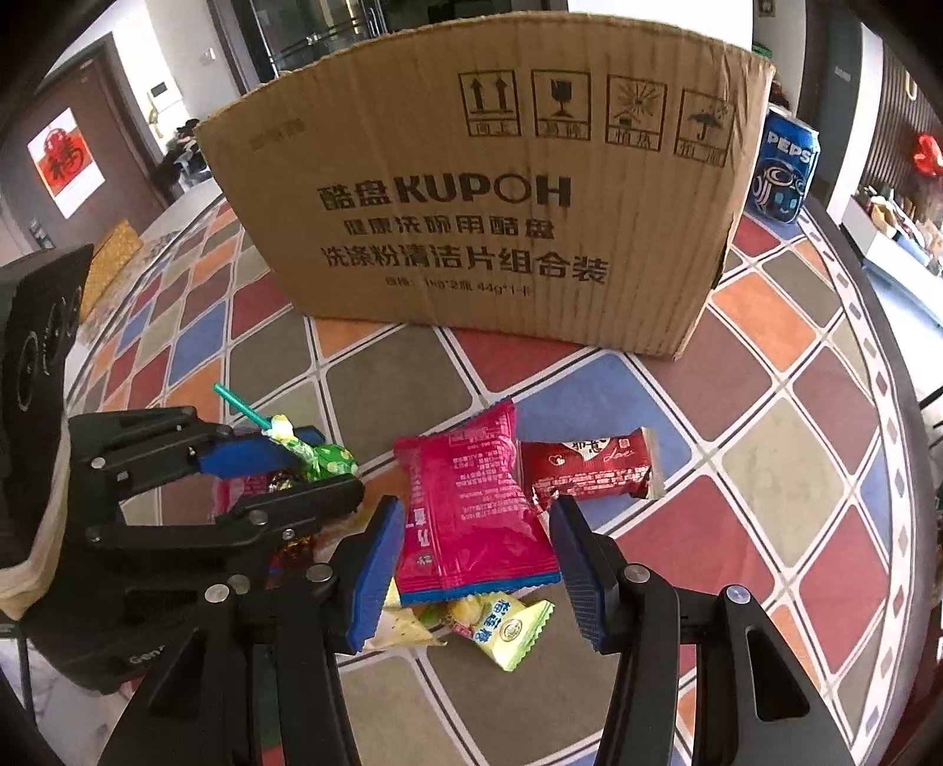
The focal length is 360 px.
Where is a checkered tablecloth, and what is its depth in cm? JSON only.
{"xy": [767, 460], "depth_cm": 13.2}
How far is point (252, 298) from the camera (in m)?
0.252
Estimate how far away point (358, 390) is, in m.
0.185
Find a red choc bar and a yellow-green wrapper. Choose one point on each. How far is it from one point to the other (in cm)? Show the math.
Red choc bar: at (590, 469), depth ≈ 12.8 cm
Yellow-green wrapper: at (507, 631), depth ≈ 10.9 cm
Gap across the image ≈ 6.3 cm
Depth gap = 12.8 − 10.9 = 1.9 cm
Distance = √(gap across the image² + depth gap²) = √(6.3² + 1.9²) = 6.6 cm
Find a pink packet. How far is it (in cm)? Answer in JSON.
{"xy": [472, 513], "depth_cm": 11.5}
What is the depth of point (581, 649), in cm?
11.1
